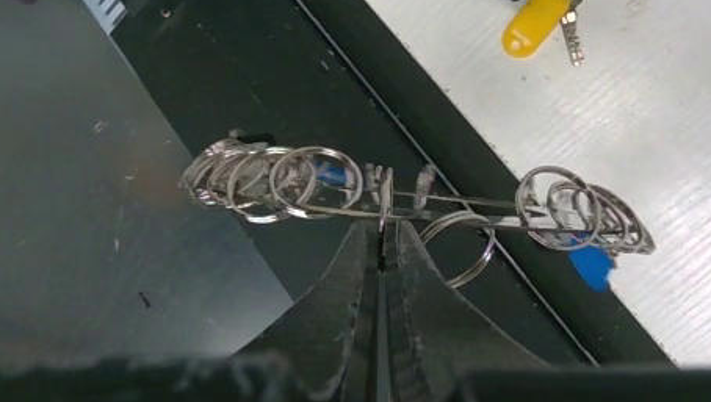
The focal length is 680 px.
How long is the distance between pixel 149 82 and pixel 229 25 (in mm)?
77

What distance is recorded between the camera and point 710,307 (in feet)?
1.169

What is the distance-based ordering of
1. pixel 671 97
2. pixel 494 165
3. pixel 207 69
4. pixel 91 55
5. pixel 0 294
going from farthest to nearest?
1. pixel 0 294
2. pixel 91 55
3. pixel 207 69
4. pixel 494 165
5. pixel 671 97

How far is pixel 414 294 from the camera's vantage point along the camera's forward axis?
0.098 meters

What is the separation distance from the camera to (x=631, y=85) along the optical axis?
365 millimetres

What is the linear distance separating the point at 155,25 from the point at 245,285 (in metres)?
0.199

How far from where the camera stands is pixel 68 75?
1.737ft

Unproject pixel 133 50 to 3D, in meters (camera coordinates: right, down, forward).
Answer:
(-0.163, -0.112, 0.501)

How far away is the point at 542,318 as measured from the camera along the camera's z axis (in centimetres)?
39.3

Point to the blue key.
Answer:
[589,265]

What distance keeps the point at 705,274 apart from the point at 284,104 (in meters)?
0.276

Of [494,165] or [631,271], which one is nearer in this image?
[631,271]

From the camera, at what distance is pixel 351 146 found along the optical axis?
0.436m

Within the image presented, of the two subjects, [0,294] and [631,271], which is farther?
[0,294]

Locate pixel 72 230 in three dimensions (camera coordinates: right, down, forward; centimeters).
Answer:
(-21.7, 2.2, 53.4)

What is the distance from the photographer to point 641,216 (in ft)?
1.203

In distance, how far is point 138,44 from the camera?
0.499 metres

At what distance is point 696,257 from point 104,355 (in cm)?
41.6

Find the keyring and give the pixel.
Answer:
(464, 243)
